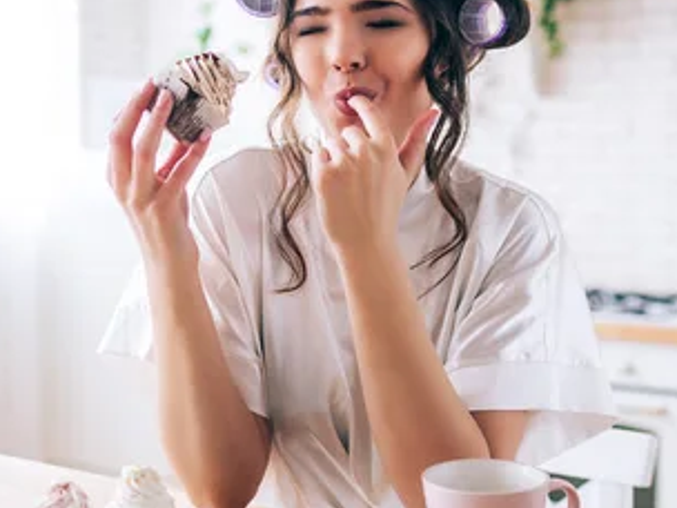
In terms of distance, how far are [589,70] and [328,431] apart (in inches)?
92.1

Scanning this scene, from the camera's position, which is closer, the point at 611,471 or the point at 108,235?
the point at 611,471

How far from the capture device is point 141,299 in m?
1.58

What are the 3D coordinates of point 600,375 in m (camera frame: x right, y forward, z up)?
(0.31, 1.47, -0.14)

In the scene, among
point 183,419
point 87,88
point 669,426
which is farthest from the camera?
point 87,88

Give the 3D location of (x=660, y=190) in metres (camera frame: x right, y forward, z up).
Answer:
(0.93, 3.58, 0.19)

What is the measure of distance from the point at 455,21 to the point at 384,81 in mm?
152

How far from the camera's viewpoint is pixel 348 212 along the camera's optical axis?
49.9 inches

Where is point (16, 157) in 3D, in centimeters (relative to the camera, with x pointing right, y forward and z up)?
(-105, 395, 32)

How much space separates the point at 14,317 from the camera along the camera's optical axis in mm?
3999

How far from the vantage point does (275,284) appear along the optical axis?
1.63 meters

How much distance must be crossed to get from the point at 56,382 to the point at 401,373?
3.08 meters

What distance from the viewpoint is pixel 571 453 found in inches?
64.8

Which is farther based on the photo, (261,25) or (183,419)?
(261,25)

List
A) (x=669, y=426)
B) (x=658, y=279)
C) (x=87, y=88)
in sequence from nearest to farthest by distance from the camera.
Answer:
(x=669, y=426) < (x=658, y=279) < (x=87, y=88)

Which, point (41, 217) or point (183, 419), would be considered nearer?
point (183, 419)

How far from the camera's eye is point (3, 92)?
12.7ft

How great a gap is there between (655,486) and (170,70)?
2095mm

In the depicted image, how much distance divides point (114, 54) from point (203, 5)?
0.38 m

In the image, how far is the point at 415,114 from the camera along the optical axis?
1.57 metres

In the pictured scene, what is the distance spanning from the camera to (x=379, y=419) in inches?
52.2

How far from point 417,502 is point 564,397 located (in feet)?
0.76

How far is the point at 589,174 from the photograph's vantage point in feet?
12.1
